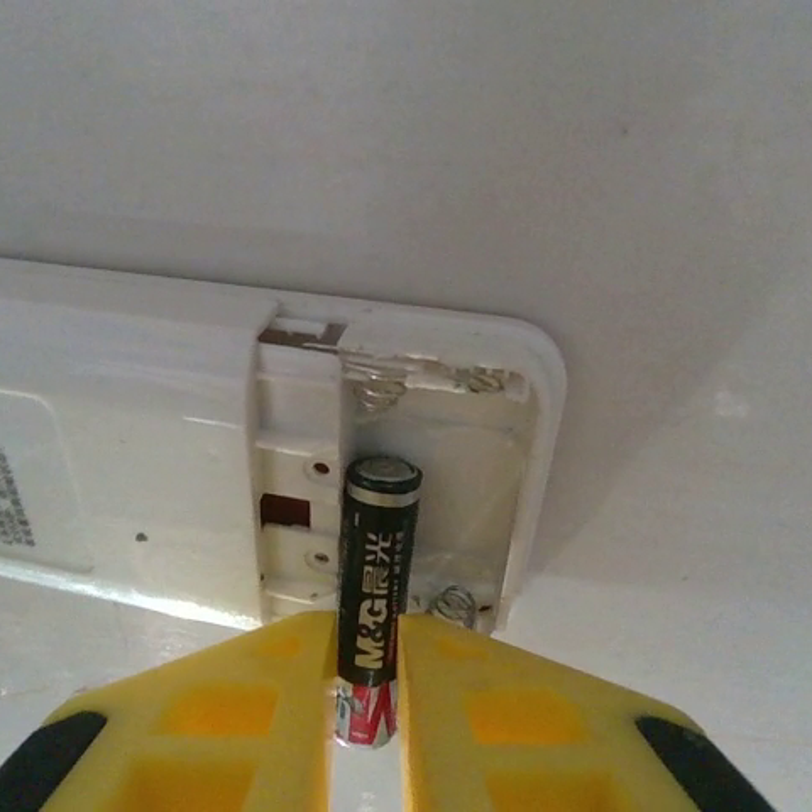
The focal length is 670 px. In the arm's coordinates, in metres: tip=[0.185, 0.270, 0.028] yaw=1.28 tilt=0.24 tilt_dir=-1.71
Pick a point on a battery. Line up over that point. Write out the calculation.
Battery: at (381, 499)
Where the gripper would land: (370, 643)
Gap right in the picture ≈ 0.001 m
Gap up in the picture ≈ 0.025 m
Picture right, in the arm's axes = (cos(yaw), sin(yaw)) = (cos(1.28), sin(1.28)) = (0.287, 0.958)
Picture up, in the arm's axes = (-sin(yaw), cos(yaw)) = (-0.958, 0.287)
Move = gap right × picture right + gap up × picture up = 0.001 × (0.287, 0.958) + 0.025 × (-0.958, 0.287) = (-0.024, 0.008) m
New position = tip + move = (0.185, 0.270) + (-0.024, 0.008) = (0.161, 0.278) m
Distance to move = √((-0.024)² + 0.008²) = 0.025 m
Lined up already (within 0.02 m)? 0.025 ≥ 0.02, so no
